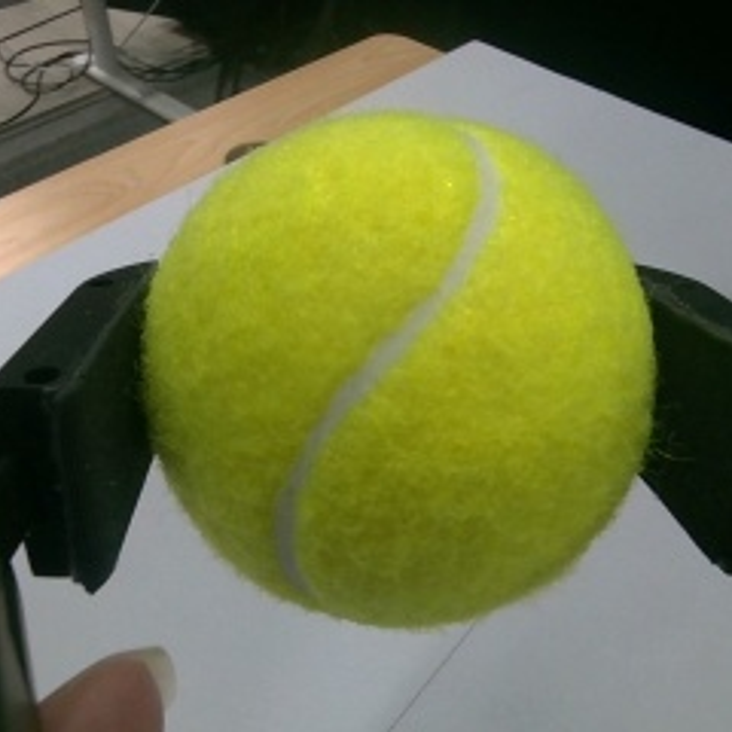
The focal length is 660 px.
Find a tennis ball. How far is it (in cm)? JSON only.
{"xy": [401, 364], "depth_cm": 7.3}
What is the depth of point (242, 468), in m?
0.081
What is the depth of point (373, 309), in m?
0.074
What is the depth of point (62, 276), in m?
0.363
